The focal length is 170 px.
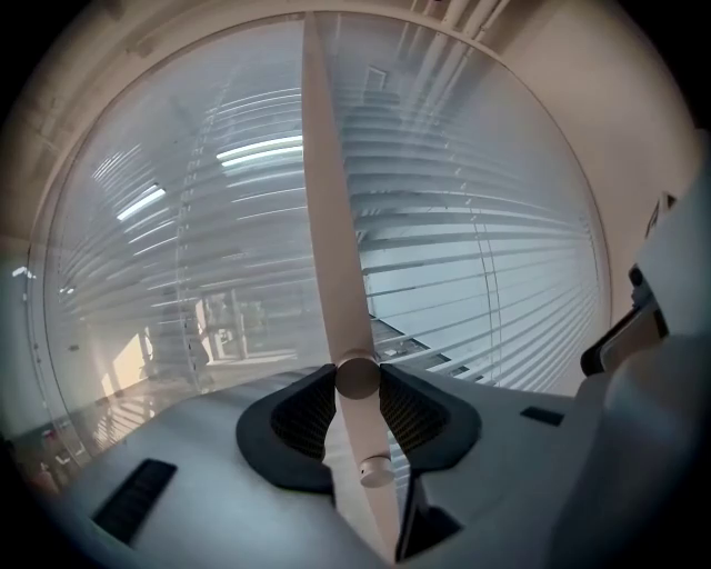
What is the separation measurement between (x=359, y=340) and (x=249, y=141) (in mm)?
230

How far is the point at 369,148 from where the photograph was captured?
0.495 ft

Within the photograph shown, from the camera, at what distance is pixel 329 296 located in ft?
0.351

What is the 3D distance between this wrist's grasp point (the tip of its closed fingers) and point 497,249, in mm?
198

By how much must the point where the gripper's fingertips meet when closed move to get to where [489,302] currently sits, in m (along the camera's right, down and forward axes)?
(0.147, -0.032, 0.055)

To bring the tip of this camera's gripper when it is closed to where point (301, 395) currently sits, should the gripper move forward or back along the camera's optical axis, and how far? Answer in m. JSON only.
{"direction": "back", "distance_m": 0.043}

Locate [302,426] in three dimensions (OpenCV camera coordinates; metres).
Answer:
(-0.026, 0.069, 0.065)

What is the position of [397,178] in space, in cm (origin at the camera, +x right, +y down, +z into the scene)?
(4.2, -10.9, 15.4)

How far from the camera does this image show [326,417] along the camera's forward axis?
83 millimetres

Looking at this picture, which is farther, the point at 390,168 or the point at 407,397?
the point at 390,168

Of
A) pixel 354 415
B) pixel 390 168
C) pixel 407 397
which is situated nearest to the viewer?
pixel 407 397

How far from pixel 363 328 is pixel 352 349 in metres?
0.016

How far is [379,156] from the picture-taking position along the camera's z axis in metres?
0.152

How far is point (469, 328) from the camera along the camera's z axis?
0.527 feet

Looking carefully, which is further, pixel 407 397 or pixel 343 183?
pixel 343 183

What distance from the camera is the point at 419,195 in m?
0.157

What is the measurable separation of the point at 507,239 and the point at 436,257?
12.1 cm

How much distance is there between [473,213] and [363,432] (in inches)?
9.64

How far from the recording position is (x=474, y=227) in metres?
0.165

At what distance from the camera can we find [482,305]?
16.4cm

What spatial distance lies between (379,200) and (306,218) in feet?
0.232

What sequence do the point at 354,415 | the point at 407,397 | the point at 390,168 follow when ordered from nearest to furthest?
1. the point at 407,397
2. the point at 354,415
3. the point at 390,168

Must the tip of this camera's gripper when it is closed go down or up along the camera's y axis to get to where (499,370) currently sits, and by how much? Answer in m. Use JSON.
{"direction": "down", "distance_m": 0.056}

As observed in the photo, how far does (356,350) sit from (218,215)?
176 millimetres

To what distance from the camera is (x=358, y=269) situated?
0.108 metres

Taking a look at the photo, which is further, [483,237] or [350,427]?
[483,237]

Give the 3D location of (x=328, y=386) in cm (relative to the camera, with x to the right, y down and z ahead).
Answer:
(-1.6, 5.9, 8.7)
